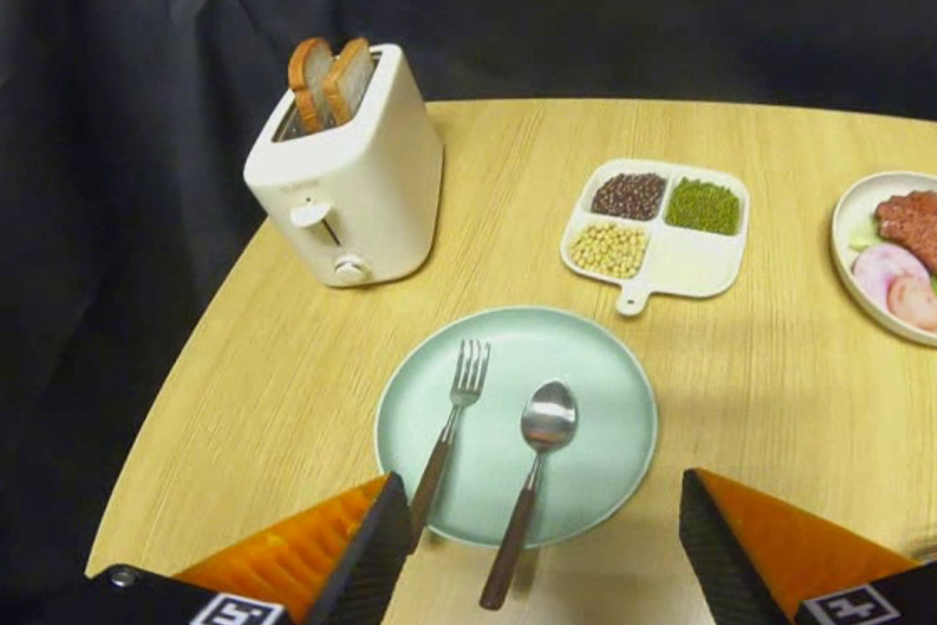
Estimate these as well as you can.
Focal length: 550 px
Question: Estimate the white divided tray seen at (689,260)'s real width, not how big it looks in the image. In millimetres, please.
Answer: 163 mm.

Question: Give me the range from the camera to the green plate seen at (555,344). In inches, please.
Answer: 16.8 in.

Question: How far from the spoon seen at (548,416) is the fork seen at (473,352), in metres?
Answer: 0.087 m.

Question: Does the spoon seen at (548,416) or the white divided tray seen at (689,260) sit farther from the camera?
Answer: The white divided tray.

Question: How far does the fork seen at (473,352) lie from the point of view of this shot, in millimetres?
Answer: 429 mm.

